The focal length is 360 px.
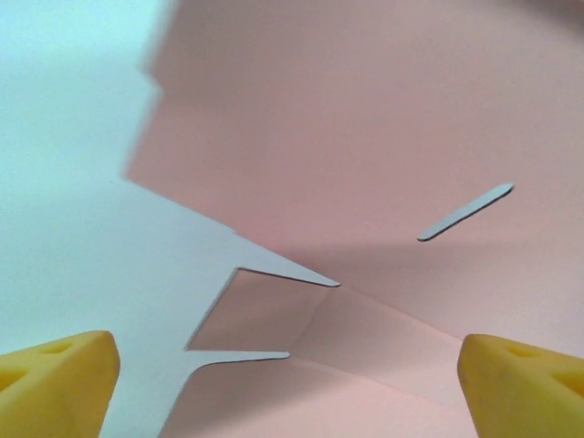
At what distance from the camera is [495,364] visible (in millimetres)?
79

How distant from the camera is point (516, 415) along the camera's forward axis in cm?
7.3

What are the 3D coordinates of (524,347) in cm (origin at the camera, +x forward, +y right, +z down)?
(8.1, 5.4, 2.9)

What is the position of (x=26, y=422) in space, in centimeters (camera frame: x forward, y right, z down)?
(6.3, -4.7, 3.6)

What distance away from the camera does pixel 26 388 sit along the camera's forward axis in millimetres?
64

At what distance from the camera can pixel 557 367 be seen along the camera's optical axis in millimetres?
72

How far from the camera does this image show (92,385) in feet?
0.27

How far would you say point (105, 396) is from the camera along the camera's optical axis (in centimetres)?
8.9

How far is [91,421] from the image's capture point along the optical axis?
0.273 feet

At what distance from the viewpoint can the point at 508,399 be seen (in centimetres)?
7.5

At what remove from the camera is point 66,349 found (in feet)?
0.26

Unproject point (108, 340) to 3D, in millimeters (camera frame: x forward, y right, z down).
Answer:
(91, -46, 31)
